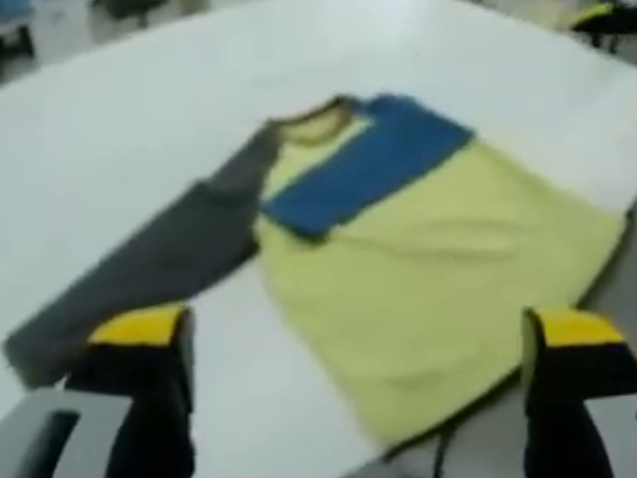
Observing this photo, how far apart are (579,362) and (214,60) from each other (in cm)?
85.2

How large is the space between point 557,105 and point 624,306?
40.7cm

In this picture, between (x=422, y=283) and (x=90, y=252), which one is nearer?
(x=422, y=283)

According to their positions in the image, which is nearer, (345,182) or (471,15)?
(345,182)

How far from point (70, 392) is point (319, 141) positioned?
19.71 inches

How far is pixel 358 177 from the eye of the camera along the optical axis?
480 mm

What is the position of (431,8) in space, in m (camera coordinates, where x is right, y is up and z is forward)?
(0.322, 0.647, 0.967)

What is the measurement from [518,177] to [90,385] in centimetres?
49.3

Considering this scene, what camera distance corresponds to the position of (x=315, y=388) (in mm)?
315

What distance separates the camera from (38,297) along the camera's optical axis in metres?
0.377

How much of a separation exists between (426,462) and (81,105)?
82.1 centimetres

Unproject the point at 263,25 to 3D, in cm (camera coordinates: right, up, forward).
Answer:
(-15.3, 54.2, 92.0)

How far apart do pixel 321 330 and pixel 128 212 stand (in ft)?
0.951

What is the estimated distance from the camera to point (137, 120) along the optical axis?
24.51 inches

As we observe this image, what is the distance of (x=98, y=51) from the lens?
90.9 cm

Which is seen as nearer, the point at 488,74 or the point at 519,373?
the point at 519,373

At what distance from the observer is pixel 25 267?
15.99 inches

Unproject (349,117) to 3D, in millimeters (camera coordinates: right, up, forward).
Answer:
(45, 179, 570)

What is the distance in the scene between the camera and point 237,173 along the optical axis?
50.3 centimetres

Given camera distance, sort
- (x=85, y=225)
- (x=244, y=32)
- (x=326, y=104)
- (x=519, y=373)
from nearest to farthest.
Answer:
(x=519, y=373) → (x=85, y=225) → (x=326, y=104) → (x=244, y=32)

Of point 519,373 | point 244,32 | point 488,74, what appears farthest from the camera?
point 244,32

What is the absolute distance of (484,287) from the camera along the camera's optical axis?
0.361 metres

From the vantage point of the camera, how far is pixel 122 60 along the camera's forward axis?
83.1 cm
